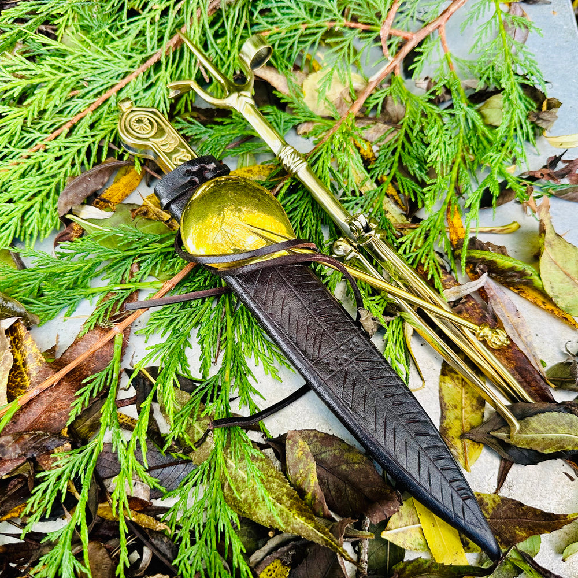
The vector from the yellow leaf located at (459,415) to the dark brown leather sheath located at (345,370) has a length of 53 mm.
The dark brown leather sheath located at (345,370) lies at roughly 233 mm from the camera.
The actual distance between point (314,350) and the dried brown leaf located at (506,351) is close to 82 mm.
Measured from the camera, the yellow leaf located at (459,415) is 246 mm away.
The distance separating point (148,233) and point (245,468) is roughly 110 mm.
